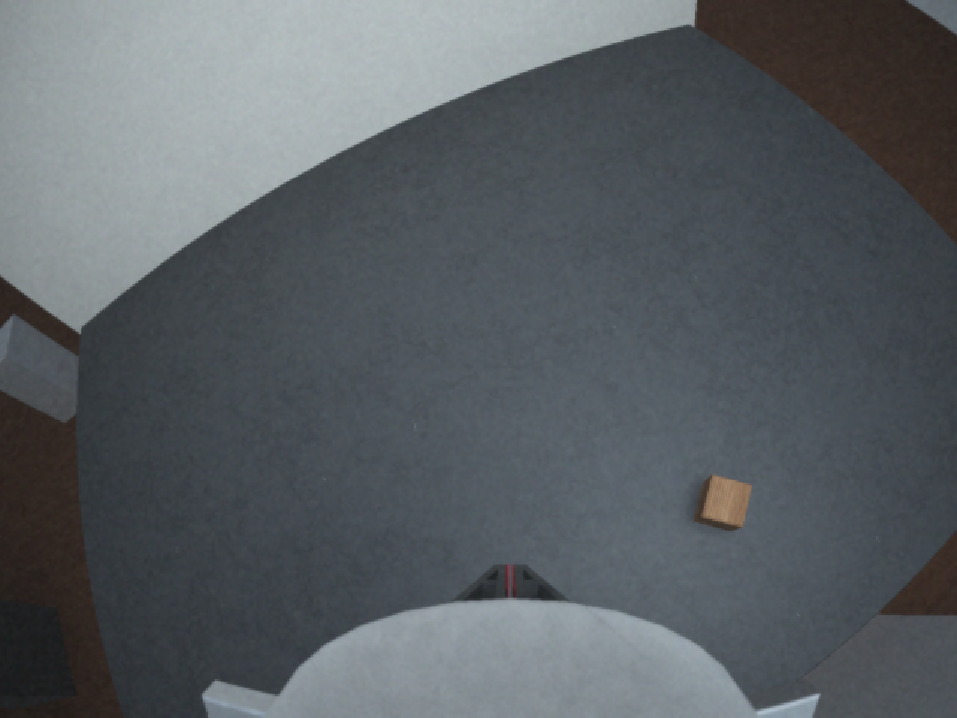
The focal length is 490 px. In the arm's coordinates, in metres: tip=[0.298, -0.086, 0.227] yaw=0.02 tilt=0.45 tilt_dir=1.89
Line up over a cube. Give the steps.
Cube: at (722, 503)
Going straight down, the gripper lands at: (553, 574)
Offset right in the image ≈ 0.123 m
Offset up in the image ≈ 0.042 m
Image right, in the arm's axes = (cos(yaw), sin(yaw)) = (cos(0.02), sin(0.02)) = (1.000, 0.020)
Image up, in the arm's axes = (-sin(yaw), cos(yaw)) = (-0.020, 1.000)
Move = offset right × image right + offset up × image up = 0.123 × (1.000, 0.020) + 0.042 × (-0.020, 1.000) = (0.122, 0.044) m
Goal = tip + move = (0.298, -0.086) + (0.122, 0.044) = (0.420, -0.042) m
Length of the move = √(0.122² + 0.044²) = 0.130 m
Lined up before the move (within 0.02 m)? 0.130 ≥ 0.02, so no
